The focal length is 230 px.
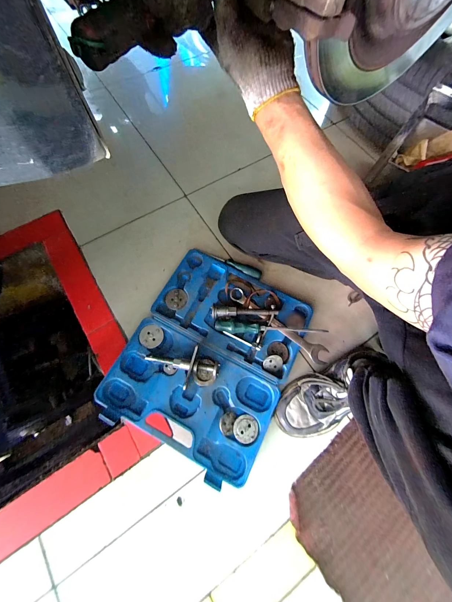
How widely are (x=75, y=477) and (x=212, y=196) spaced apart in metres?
0.710

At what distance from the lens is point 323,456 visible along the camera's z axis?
47.8 centimetres

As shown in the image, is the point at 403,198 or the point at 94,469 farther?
the point at 94,469

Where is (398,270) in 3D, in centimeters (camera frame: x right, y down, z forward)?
(14.8, -2.8, 19.5)

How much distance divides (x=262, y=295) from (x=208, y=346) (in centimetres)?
17.4

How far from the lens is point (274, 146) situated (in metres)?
0.275

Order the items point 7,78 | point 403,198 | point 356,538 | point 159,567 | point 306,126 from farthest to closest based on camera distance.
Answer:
point 159,567
point 356,538
point 403,198
point 306,126
point 7,78

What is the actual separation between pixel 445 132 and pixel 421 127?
55 mm

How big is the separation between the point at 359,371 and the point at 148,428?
420mm

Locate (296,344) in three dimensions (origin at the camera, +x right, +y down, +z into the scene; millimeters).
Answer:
(158, 94, 518)

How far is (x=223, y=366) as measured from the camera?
0.501 metres

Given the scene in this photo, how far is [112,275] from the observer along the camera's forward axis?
56.6 cm

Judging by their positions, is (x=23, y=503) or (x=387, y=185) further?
(x=23, y=503)

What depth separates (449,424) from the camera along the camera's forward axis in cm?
14.1

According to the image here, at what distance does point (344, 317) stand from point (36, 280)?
895mm

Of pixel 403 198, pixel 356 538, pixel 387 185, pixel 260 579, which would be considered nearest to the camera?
pixel 403 198

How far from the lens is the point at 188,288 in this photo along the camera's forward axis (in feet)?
1.785

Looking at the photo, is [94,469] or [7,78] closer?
[7,78]

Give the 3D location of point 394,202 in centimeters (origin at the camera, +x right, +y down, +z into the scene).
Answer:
(26.9, -15.9, 35.5)

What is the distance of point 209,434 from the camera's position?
1.538ft

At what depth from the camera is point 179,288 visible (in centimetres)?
54.8

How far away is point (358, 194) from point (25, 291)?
89.9cm

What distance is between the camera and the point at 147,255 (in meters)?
0.588
